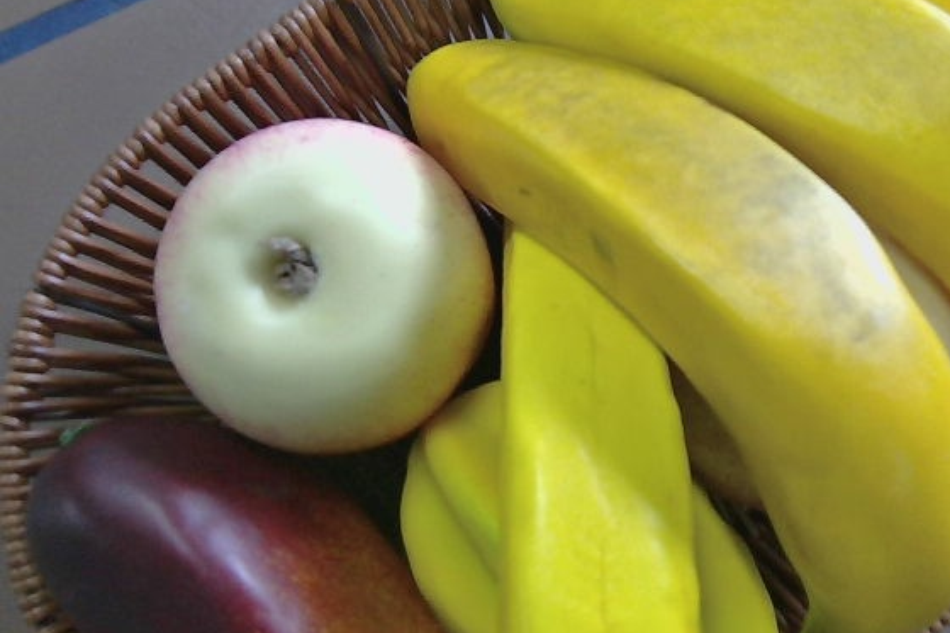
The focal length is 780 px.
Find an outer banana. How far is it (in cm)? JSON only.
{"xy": [733, 253], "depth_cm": 14.0}
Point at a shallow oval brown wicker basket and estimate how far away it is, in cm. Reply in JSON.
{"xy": [89, 358], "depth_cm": 20.5}
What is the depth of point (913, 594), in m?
0.142
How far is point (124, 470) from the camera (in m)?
0.174
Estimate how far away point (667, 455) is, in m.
0.145
